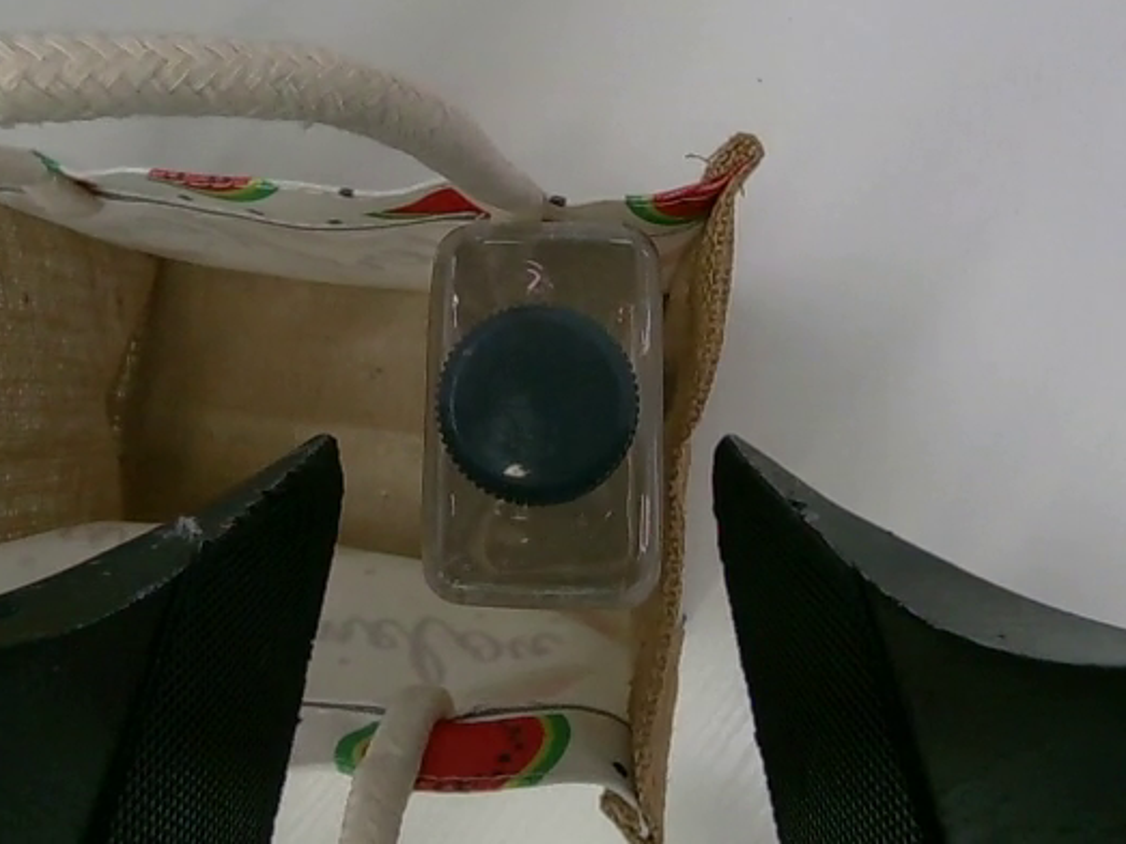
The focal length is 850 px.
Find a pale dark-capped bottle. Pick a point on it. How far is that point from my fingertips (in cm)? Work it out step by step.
Where the fingertips would meet: pixel (523, 449), depth ≈ 14.9 cm
Pale dark-capped bottle: pixel (541, 414), depth ≈ 14.2 cm
Ahead = object depth - fingertip depth = 14.2 - 14.9 = -0.7 cm
Right of the fingertips ≈ 0.3 cm
Down from the fingertips ≈ -0.7 cm
Distance = √(ahead² + right² + down²) = √((-0.7)² + 0.3² + (-0.7)²) = 1.0 cm
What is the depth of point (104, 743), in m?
0.067
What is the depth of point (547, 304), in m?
0.161
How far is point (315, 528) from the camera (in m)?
0.128
